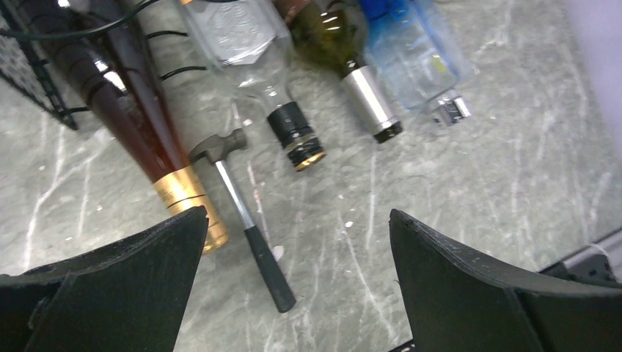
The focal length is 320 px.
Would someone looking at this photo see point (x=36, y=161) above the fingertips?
yes
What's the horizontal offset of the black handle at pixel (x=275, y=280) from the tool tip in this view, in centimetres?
left by 2.5
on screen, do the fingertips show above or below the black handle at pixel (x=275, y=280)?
above
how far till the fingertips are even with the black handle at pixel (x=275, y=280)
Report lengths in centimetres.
2.5
